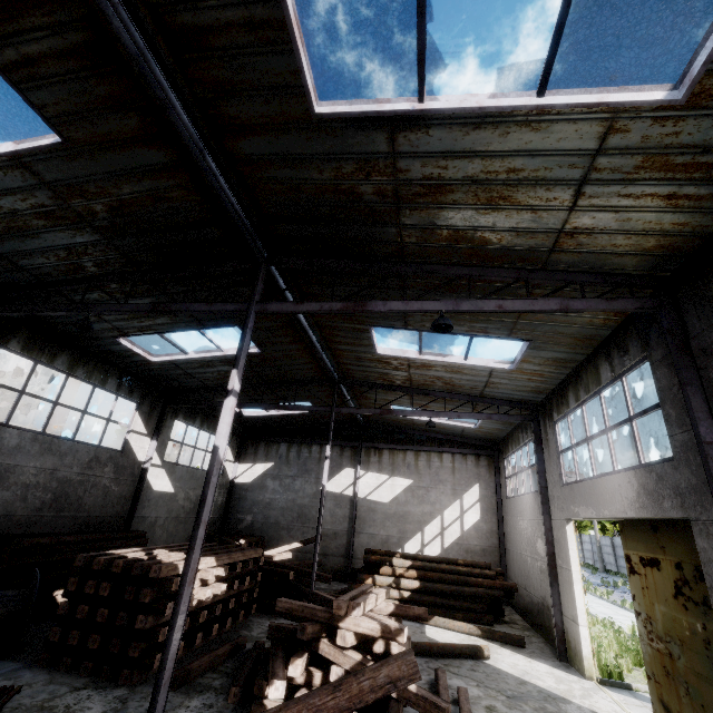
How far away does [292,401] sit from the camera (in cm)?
1847

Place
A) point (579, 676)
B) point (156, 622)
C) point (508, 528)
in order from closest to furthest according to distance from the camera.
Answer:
1. point (156, 622)
2. point (579, 676)
3. point (508, 528)

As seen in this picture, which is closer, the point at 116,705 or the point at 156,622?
the point at 116,705

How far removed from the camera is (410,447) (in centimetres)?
2131

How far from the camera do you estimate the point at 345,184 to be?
6.01m

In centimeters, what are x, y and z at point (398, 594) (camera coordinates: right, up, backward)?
(169, -960, -1438)

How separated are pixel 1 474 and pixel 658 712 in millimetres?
16562

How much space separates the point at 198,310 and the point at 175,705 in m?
7.48

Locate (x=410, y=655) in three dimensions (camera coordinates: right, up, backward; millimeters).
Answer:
(492, -2724, -3246)

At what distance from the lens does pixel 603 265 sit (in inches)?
258

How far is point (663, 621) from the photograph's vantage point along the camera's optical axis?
6781 mm

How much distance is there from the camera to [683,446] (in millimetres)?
6039

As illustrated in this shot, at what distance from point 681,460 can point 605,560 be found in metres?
47.4

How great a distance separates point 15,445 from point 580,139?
49.6ft

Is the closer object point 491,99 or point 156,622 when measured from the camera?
point 491,99

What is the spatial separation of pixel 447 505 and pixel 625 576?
2999 cm

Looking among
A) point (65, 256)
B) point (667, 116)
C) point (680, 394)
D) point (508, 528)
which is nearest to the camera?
point (667, 116)

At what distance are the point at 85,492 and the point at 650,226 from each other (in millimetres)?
17276

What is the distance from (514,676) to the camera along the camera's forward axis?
915 cm

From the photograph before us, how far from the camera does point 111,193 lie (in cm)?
669

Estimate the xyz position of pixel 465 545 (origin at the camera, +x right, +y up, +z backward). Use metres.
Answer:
(5.77, -10.04, -18.95)

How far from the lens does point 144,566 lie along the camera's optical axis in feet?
25.7

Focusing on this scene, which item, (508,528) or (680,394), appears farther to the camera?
(508,528)
